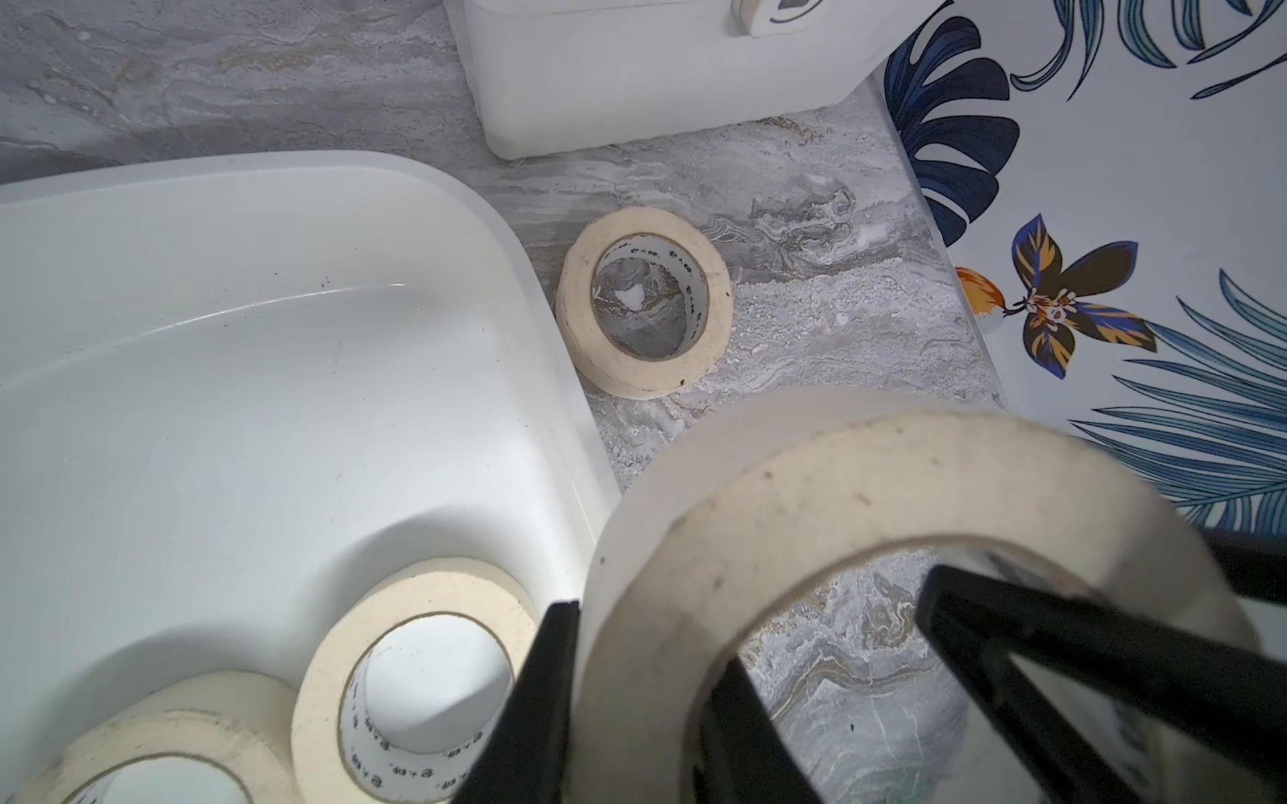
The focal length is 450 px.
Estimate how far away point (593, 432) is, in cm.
20.7
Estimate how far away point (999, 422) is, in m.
0.061
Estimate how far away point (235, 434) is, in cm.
24.4
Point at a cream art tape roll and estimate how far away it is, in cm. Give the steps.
Position in the image: (641, 232)
Endpoints: (608, 215), (680, 387)
Apparent size = √((680 - 608)² + (387 - 215)²) = 186 px
Real size ≈ 11.2 cm
Depth = focal length · real size / apparent size = 450 · 11.2 / 186 = 27.1 cm
